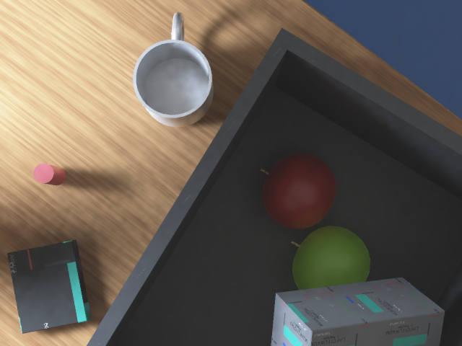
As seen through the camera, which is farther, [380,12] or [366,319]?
[380,12]

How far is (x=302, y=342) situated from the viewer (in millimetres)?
759

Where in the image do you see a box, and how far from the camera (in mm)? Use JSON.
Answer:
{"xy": [49, 286], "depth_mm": 939}

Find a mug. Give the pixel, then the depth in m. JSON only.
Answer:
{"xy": [174, 79], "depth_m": 0.973}

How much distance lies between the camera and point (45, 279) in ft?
3.081

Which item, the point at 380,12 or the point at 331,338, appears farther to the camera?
the point at 380,12

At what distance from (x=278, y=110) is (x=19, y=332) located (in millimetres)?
371

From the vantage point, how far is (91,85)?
3.203ft

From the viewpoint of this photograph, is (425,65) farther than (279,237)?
Yes

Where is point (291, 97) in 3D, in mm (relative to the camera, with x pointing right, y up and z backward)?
(67, 83, -973)

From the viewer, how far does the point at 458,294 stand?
2.968ft

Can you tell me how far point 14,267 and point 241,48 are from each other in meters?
0.340

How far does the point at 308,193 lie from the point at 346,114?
87 mm

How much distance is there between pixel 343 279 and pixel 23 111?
392 mm

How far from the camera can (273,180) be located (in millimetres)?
904

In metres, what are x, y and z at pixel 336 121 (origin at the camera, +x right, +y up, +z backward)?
(0.113, 0.056, -0.958)

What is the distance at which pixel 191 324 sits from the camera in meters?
0.961

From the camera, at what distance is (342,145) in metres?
0.971

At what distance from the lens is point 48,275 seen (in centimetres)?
93.9
